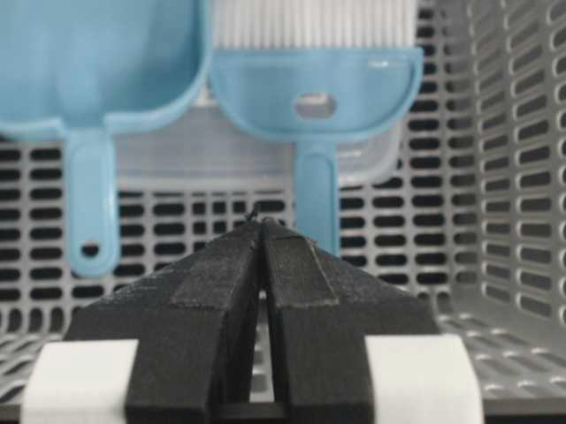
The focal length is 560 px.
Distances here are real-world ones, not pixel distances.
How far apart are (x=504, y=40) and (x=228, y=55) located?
0.591ft

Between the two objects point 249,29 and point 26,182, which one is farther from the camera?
point 26,182

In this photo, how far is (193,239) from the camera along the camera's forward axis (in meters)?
0.403

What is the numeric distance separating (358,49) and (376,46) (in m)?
0.015

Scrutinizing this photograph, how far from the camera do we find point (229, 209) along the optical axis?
0.405 metres

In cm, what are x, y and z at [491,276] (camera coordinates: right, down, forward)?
(14.9, 4.7, 38.2)

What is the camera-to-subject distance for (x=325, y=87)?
1.091ft

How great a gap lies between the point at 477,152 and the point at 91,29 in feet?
0.889

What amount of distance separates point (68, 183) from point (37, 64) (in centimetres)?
8.4

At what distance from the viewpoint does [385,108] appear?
13.00 inches

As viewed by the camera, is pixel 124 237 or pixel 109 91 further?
pixel 124 237

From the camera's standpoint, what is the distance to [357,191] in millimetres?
410

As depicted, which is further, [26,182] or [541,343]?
[26,182]

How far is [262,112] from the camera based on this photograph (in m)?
0.329

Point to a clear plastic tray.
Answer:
(240,159)

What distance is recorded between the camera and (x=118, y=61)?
0.334m

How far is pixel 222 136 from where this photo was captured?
0.336m

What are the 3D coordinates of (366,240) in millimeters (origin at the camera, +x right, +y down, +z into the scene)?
(68, 23, 408)
